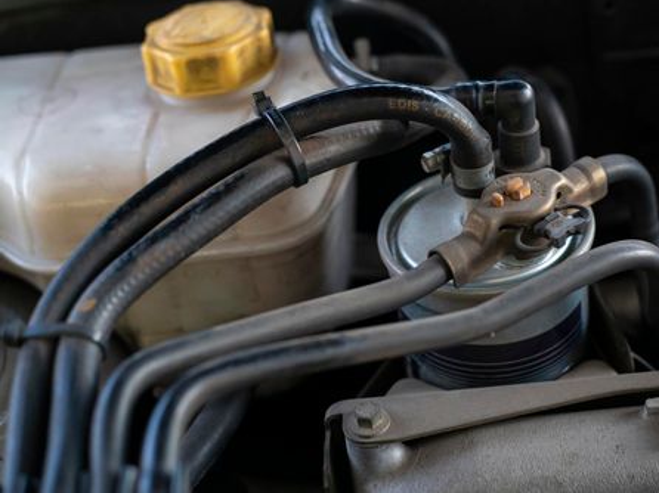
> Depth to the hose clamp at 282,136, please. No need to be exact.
In this image, the depth of the hose clamp at 282,136 is roughly 537 millimetres.
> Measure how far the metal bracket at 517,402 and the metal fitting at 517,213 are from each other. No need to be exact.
From the metal bracket at 517,402 to the metal fitting at 517,213 it is 72 millimetres.
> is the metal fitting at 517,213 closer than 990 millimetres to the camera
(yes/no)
Yes
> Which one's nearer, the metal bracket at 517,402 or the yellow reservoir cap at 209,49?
Between the metal bracket at 517,402 and the yellow reservoir cap at 209,49, the lens is nearest to the metal bracket.
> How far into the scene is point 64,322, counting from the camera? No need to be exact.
In camera coordinates, point 64,322 has a depth of 494 millimetres.
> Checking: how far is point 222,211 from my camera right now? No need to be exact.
Seen from the camera, point 222,211 lies at a depth of 524 millimetres.
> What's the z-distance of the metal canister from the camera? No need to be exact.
From the viewpoint of this photo, the metal canister is 558 millimetres away.
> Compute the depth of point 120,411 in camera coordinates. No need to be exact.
The camera is separated from point 120,411 by 466 millimetres.
